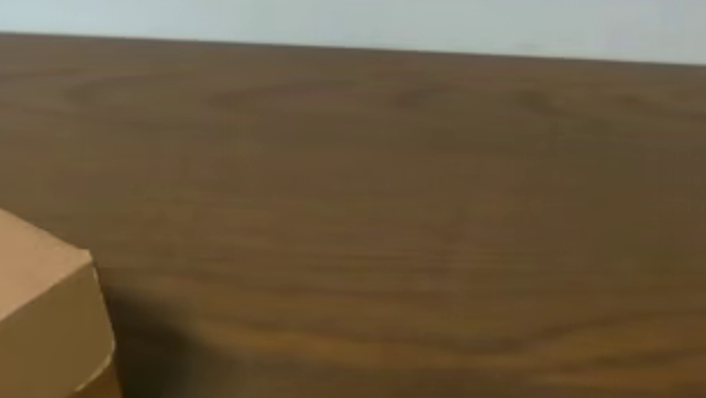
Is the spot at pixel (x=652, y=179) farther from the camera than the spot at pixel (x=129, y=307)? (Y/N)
Y.
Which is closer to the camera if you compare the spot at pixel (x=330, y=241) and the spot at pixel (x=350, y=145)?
The spot at pixel (x=330, y=241).
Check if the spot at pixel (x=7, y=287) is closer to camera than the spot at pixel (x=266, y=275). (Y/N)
Y.
